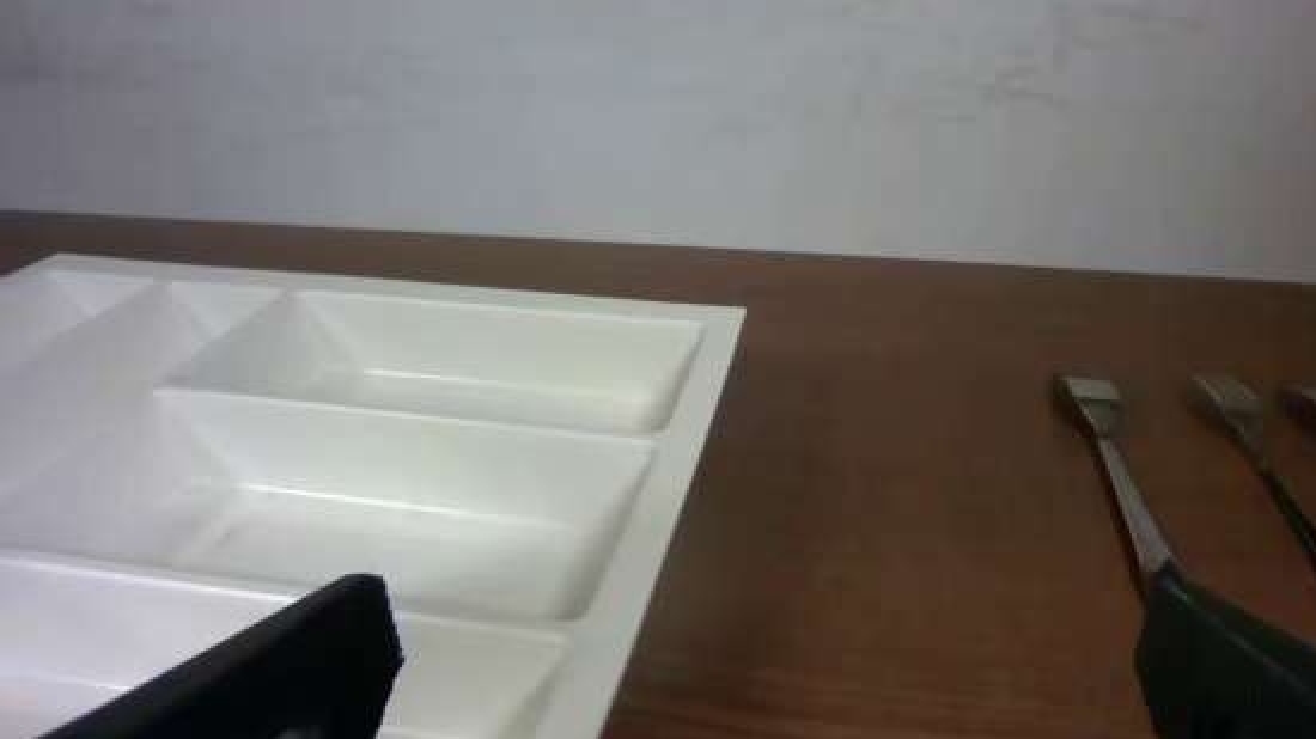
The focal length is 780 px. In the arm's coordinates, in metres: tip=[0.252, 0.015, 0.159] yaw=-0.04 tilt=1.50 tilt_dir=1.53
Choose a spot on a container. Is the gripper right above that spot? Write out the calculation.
Container: at (683, 465)
Spot straight below the gripper: below the image
Gap right in the image ≈ -0.029 m
Gap up in the image ≈ 0.179 m
Image right, in the arm's axes = (cos(yaw), sin(yaw)) = (cos(-0.04), sin(-0.04)) = (0.999, -0.040)
Image up, in the arm's axes = (-sin(yaw), cos(yaw)) = (0.040, 0.999)
Move = gap right × image right + gap up × image up = -0.029 × (0.999, -0.040) + 0.179 × (0.040, 0.999) = (-0.022, 0.180) m
Target = tip + move = (0.252, 0.015) + (-0.022, 0.180) = (0.230, 0.195) m
Distance to move = √((-0.022)² + 0.180²) = 0.181 m
Lined up (within 0.02 m)? 0.181 ≥ 0.02, so no
